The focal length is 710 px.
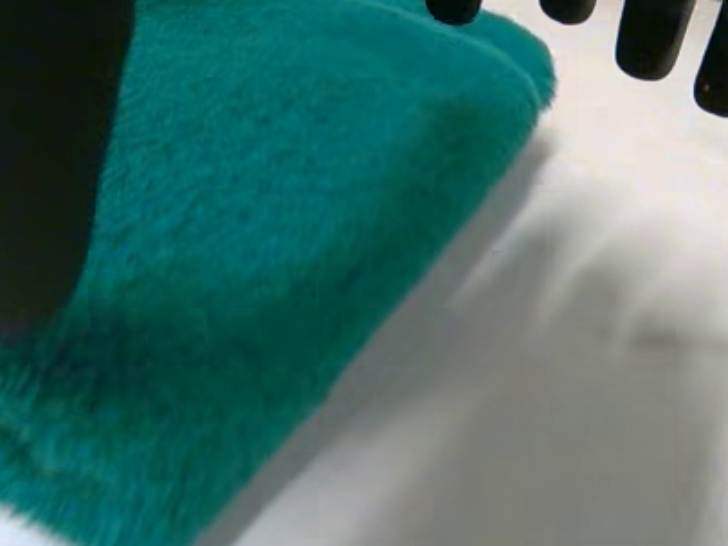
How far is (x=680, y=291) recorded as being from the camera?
0.21 m

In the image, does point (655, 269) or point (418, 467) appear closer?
point (418, 467)

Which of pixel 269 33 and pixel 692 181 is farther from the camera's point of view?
pixel 692 181

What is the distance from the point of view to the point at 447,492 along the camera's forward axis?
14.6cm

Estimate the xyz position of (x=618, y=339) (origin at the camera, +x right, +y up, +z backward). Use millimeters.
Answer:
(71, -19, -192)

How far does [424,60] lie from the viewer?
22.7 centimetres

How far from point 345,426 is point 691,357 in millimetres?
99

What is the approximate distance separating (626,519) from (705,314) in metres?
0.09

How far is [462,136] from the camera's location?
0.21 metres

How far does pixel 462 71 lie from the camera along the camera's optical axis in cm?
22.5

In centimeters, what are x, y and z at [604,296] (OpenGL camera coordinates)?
(7.2, -0.7, -20.8)

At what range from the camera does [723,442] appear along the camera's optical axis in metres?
0.16

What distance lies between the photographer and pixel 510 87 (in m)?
0.23

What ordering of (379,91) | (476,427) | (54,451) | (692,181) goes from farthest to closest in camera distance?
(692,181)
(379,91)
(476,427)
(54,451)

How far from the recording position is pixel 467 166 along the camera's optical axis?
0.20 metres

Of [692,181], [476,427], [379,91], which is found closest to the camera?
[476,427]

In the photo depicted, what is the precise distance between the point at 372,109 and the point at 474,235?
5.3cm

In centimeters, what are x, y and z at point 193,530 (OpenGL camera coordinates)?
(-3.1, -4.7, -13.2)

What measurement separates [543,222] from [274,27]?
110mm

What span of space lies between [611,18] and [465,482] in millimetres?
417

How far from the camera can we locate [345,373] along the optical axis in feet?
0.56

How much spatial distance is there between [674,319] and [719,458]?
5.2 cm
